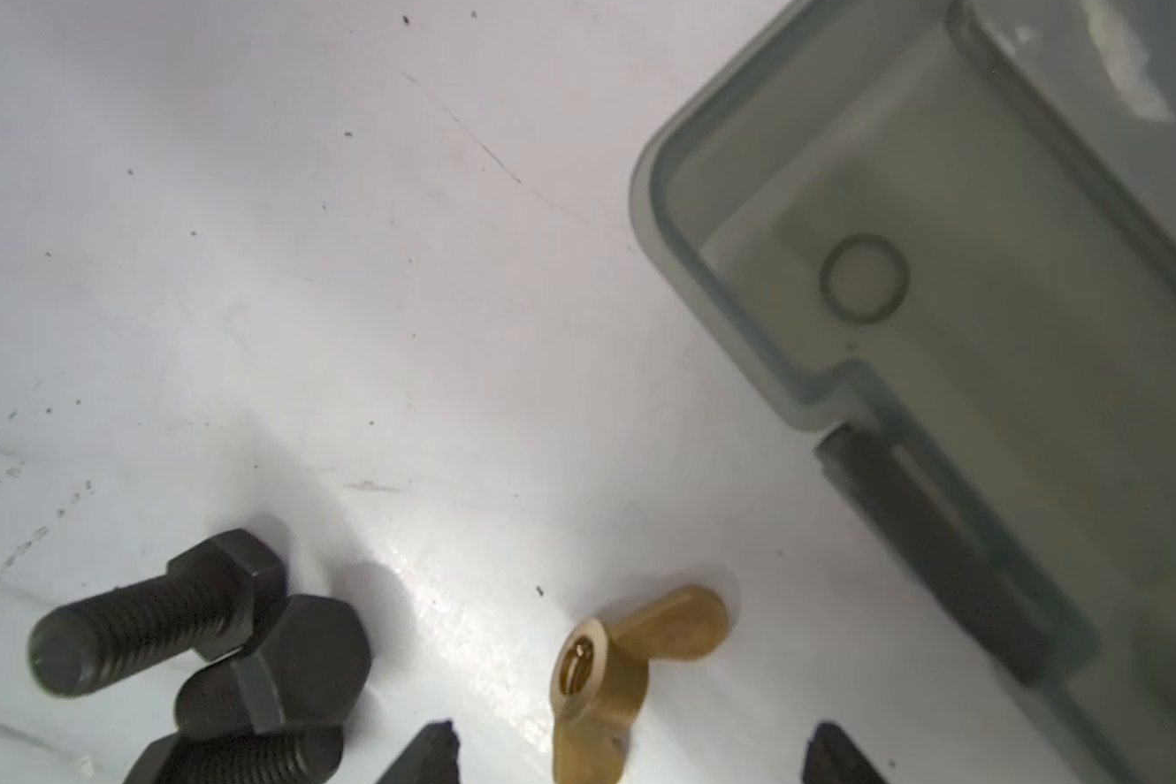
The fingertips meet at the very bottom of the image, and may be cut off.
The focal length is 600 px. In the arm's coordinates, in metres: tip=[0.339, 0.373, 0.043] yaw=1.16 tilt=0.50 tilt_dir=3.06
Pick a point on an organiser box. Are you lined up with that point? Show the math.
Organiser box: pixel (1129, 515)
Going straight down, the gripper lands at: (658, 702)
Error right in the image ≈ 0.083 m
Error up in the image ≈ 0.038 m
Image right, in the arm's axes = (cos(yaw), sin(yaw)) = (cos(1.16), sin(1.16)) = (0.399, 0.917)
Image up, in the arm's axes = (-sin(yaw), cos(yaw)) = (-0.917, 0.399)
Move = error right · image right + error up · image up = 0.083 · (0.399, 0.917) + 0.038 · (-0.917, 0.399) = (-0.002, 0.091) m
Goal = tip + move = (0.339, 0.373) + (-0.002, 0.091) = (0.337, 0.464) m
Length of the move = √((-0.002)² + 0.091²) = 0.091 m
Lined up (within 0.02 m)? 0.091 ≥ 0.02, so no
